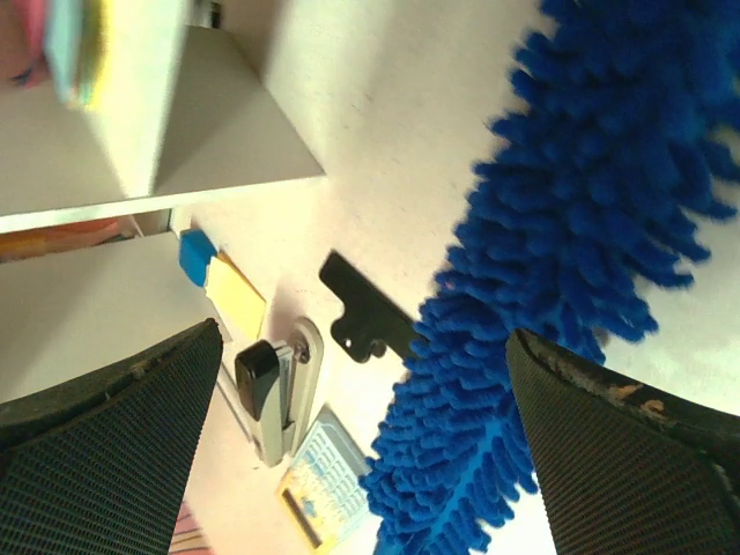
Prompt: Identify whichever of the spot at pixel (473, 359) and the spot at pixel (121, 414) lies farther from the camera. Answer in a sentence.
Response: Between the spot at pixel (473, 359) and the spot at pixel (121, 414), the object deeper in the scene is the spot at pixel (473, 359).

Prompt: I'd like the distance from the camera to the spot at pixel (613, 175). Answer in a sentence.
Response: Seen from the camera, the spot at pixel (613, 175) lies at a depth of 5.4 inches.

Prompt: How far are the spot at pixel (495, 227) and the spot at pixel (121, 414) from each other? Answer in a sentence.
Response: Going straight from the spot at pixel (495, 227) to the spot at pixel (121, 414) covers 5.5 inches.

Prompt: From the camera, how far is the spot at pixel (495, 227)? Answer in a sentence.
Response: The depth of the spot at pixel (495, 227) is 6.9 inches.

